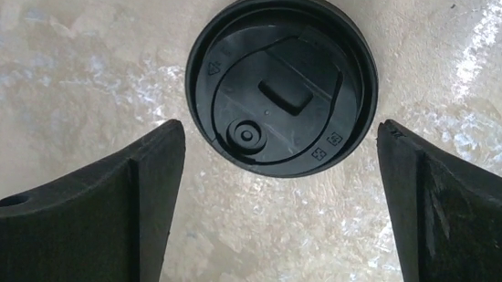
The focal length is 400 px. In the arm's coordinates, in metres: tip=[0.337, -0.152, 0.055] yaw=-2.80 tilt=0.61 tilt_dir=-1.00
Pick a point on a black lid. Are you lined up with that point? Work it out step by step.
Black lid: pixel (281, 95)
Going straight down, the gripper lands at: (290, 104)
Offset right in the picture ≈ -0.004 m
Offset up in the picture ≈ 0.004 m
Picture right, in the arm's axes = (cos(yaw), sin(yaw)) = (cos(-2.80), sin(-2.80)) = (-0.942, -0.335)
Picture up, in the arm's axes = (-sin(yaw), cos(yaw)) = (0.335, -0.942)
Move = offset right · picture right + offset up · picture up = -0.004 · (-0.942, -0.335) + 0.004 · (0.335, -0.942) = (0.005, -0.002) m
Target = tip + move = (0.337, -0.152) + (0.005, -0.002) = (0.342, -0.154) m
Length of the move = √(0.005² + (-0.002)²) = 0.005 m
Lined up (within 0.02 m)? 0.005 < 0.02, so yes
